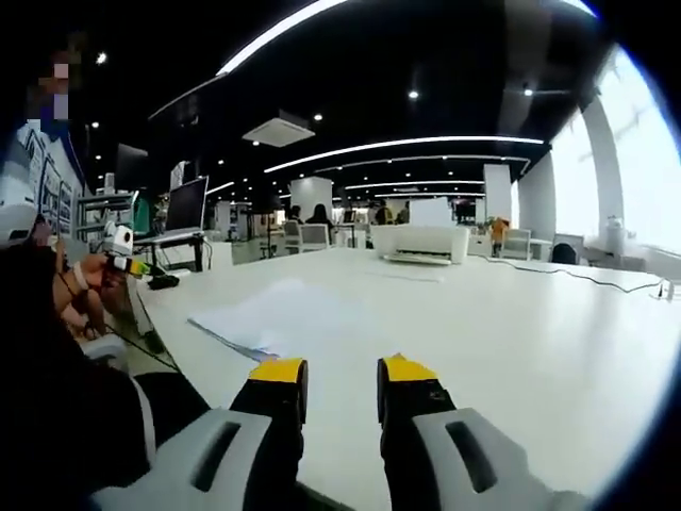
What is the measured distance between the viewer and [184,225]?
85.0 centimetres

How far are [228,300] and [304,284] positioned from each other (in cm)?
20.7

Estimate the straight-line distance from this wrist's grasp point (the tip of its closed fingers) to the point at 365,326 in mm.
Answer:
212

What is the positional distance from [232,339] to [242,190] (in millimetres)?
5714

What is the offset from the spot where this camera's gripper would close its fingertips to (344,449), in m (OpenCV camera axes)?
(-0.009, 0.080, -0.011)

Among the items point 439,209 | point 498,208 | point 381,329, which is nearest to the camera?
point 381,329

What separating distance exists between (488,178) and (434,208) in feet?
16.64

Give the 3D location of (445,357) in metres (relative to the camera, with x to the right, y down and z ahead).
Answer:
(0.124, 0.117, 0.230)

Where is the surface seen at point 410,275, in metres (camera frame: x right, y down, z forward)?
(0.211, 0.050, 0.668)

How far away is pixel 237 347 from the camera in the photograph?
0.26 metres

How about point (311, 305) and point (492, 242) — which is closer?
point (311, 305)

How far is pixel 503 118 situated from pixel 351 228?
3486 millimetres

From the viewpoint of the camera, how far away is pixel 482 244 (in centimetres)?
276.2

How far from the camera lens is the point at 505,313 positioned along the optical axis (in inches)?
12.89

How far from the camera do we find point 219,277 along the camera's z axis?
0.65 metres

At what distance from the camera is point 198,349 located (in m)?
0.23

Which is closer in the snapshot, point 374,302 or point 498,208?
point 374,302

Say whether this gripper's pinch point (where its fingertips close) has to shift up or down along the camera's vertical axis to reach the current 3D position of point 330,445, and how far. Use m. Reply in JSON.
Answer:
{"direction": "down", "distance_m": 0.079}

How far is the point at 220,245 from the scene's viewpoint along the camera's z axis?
2.12 meters

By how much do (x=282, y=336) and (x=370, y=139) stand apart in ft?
15.75

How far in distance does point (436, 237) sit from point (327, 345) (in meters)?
0.73

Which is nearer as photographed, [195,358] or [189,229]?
[195,358]

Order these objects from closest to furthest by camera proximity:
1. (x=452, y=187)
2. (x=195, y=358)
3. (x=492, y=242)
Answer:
(x=195, y=358) → (x=492, y=242) → (x=452, y=187)

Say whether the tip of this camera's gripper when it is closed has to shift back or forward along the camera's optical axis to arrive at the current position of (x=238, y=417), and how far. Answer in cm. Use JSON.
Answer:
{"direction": "back", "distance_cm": 7.0}

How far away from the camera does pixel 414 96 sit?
221.9 centimetres

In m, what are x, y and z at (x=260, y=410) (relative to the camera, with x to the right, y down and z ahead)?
(-0.030, 0.056, 0.066)

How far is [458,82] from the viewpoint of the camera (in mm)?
1928
